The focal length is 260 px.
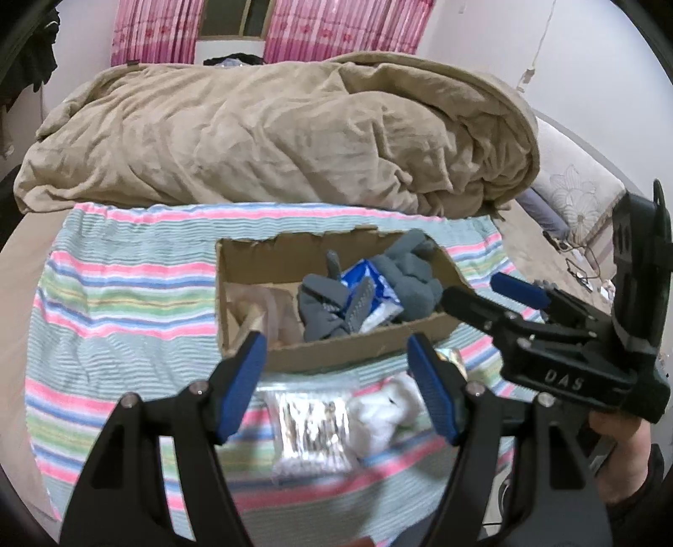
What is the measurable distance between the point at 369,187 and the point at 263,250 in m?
0.216

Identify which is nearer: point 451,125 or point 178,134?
point 178,134

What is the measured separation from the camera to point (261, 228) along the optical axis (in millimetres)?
333

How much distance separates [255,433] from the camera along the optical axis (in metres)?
0.174

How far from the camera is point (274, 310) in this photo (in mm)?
206

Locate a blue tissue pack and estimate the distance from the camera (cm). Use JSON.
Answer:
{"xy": [378, 290], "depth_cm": 26.0}

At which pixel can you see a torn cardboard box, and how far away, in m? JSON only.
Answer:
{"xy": [336, 356], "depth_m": 0.208}

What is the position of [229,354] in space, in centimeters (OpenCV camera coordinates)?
(-7.1, 5.5, 15.7)

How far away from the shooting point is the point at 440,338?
11.02 inches

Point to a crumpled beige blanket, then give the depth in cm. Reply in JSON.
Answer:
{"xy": [274, 126], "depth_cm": 34.5}

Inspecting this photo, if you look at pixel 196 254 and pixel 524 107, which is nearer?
pixel 196 254

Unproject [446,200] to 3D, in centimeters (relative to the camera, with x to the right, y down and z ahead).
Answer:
(23.6, -15.5, 49.8)

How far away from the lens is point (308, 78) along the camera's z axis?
1.467 ft

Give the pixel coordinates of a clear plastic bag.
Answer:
[309,428]

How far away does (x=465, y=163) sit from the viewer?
0.431m

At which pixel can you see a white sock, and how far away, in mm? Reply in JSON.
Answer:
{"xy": [387, 414], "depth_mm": 181}

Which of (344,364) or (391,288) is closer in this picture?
(344,364)

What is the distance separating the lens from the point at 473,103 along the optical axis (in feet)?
1.142

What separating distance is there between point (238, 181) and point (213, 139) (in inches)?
3.39

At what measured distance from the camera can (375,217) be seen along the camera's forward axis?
408 mm

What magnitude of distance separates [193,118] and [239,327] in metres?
0.383

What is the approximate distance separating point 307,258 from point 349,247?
49 mm

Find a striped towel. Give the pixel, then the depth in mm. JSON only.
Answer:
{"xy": [125, 294], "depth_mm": 225}
